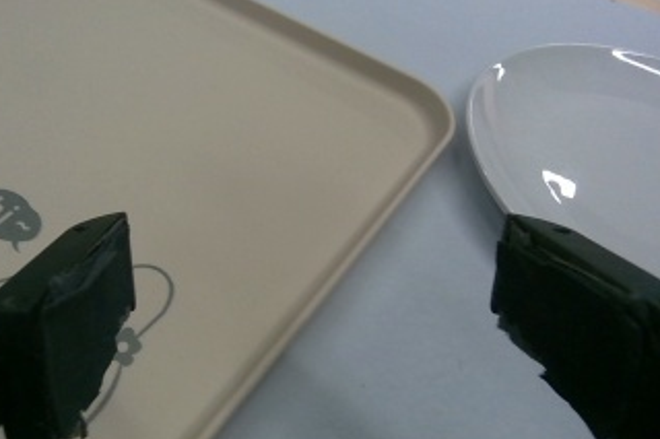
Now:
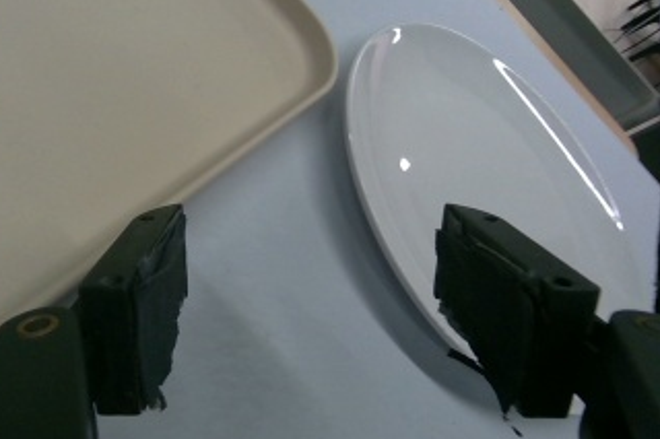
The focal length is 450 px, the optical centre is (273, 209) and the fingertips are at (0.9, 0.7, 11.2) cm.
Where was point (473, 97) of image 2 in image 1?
[606, 96]
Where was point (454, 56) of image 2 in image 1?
[569, 66]
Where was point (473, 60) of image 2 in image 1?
[592, 62]
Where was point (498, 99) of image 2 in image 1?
[639, 90]
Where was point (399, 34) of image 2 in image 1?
[501, 68]
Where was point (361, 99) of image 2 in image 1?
[484, 135]
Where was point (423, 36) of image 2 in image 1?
[530, 59]
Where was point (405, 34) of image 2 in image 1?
[509, 65]
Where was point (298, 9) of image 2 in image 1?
[402, 81]
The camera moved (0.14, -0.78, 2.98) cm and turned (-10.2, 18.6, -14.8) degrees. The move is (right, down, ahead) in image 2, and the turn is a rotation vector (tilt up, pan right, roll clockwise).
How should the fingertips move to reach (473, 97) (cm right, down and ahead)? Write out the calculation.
Same point in image 1: (606, 96)
Lens distortion: small, but the shift is too small to rely on once the turn is undone
Estimated depth ≈ 25.6 cm
Right of the camera = (x − centre x) × depth ÷ focal length = (473 − 273) × 25.6 ÷ 450 = 11.4 cm
Down from the camera = (y − centre y) × depth ÷ focal length = (97 − 209) × 25.6 ÷ 450 = -6.4 cm
From the fingertips = (right, down, depth) − fingertips = (11.4, -6.4, 25.6) − (0.9, 0.7, 11.2) = (10.5, -7.1, 14.4) cm
Between the fingers? no
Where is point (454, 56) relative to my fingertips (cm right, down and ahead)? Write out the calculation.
Same point in image 1: (569, 66)
Lens distortion: small, but the shift is too small to rely on once the turn is undone
Estimated depth ≈ 25.4 cm
Right of the camera = (x − centre x) × depth ÷ focal length = (454 − 273) × 25.4 ÷ 450 = 10.2 cm
Down from the camera = (y − centre y) × depth ÷ focal length = (56 − 209) × 25.4 ÷ 450 = -8.6 cm
From the fingertips = (right, down, depth) − fingertips = (10.2, -8.6, 25.4) − (0.9, 0.7, 11.2) = (9.3, -9.3, 14.2) cm
Between the fingers? no
